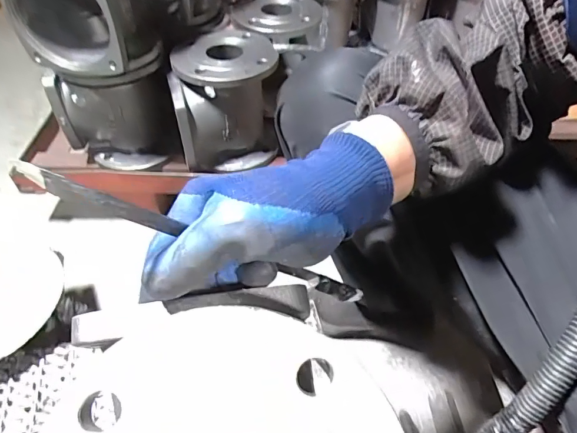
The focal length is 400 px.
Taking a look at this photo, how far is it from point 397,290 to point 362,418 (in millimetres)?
346

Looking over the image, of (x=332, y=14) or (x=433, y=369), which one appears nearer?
(x=433, y=369)

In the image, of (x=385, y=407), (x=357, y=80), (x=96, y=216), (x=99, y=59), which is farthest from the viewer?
(x=96, y=216)

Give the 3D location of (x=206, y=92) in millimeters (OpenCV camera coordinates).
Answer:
(-135, -204, 663)

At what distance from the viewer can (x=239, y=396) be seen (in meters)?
0.19

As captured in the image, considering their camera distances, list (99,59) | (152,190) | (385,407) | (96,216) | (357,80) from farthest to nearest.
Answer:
1. (96,216)
2. (152,190)
3. (99,59)
4. (357,80)
5. (385,407)

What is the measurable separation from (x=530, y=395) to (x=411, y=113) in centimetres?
21.7

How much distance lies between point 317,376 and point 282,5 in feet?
2.68

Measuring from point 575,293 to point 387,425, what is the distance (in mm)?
211

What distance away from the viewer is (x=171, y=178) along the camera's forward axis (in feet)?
2.41

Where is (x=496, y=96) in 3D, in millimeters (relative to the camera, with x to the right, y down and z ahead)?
(135, -78, 263)

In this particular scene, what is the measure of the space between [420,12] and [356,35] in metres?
0.21

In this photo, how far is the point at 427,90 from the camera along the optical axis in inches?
9.46

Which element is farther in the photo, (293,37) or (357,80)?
(293,37)

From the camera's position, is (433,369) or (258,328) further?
(433,369)

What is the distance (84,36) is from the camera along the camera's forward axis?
2.155 ft

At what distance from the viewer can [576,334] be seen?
0.28 meters

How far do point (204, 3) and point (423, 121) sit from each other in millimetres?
663

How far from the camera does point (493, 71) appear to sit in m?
0.25

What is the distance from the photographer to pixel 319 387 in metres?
0.20

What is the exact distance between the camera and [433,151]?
0.25 meters

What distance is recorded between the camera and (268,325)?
8.07 inches

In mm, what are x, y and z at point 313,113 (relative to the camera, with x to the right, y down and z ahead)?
(21, -88, 345)
